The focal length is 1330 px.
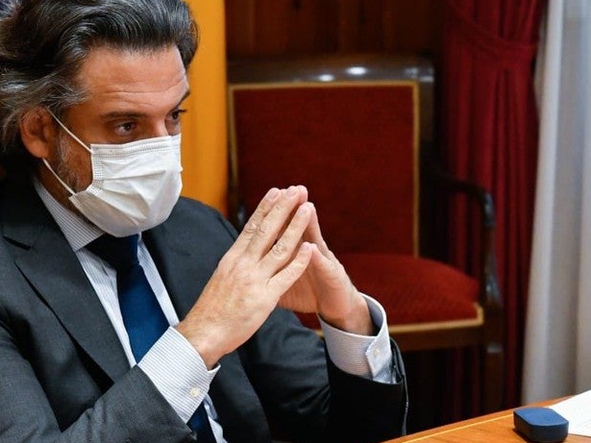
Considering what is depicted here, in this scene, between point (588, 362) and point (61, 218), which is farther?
point (588, 362)

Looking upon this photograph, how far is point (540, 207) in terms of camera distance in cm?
357

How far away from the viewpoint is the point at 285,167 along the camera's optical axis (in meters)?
3.62

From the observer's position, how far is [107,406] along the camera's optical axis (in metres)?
1.55

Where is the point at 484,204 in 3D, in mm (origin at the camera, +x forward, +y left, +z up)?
(3381, -482, 44)

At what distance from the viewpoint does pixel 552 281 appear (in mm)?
3620

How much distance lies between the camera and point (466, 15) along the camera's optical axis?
367 centimetres

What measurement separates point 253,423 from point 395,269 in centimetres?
161

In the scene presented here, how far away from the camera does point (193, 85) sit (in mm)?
3451

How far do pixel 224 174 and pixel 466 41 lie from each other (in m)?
0.77

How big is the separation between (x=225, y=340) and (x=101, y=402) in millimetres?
163

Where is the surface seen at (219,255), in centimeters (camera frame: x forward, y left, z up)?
(198, 11, -5)

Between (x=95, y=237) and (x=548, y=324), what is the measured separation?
2042mm

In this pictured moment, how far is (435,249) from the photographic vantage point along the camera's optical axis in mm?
3969

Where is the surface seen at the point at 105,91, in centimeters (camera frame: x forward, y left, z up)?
(175, 25, 17)

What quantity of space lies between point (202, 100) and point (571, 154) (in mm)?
997

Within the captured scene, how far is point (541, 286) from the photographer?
357cm

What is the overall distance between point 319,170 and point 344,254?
0.24m

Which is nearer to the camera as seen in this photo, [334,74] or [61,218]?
[61,218]

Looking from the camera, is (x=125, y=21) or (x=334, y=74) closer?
(x=125, y=21)

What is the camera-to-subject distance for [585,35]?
3499 millimetres
